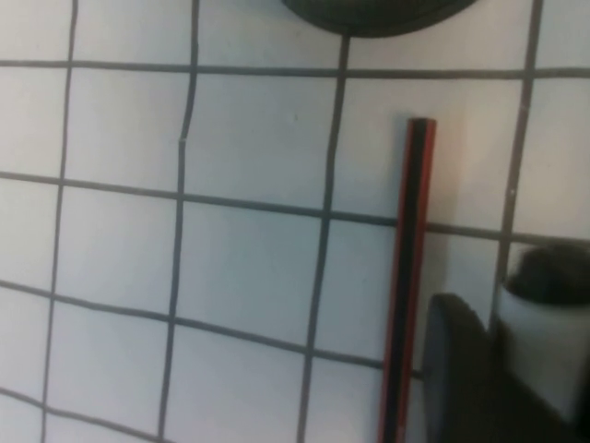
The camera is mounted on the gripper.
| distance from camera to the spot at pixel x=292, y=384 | 6.7 inches. |
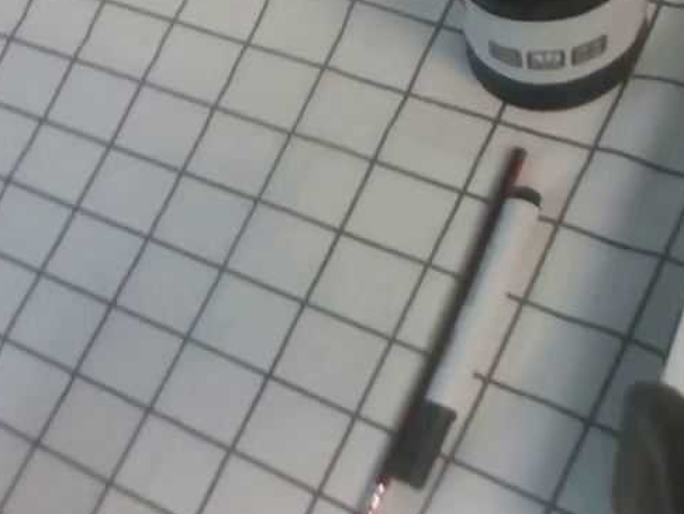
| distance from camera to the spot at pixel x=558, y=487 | 14.0 inches. |
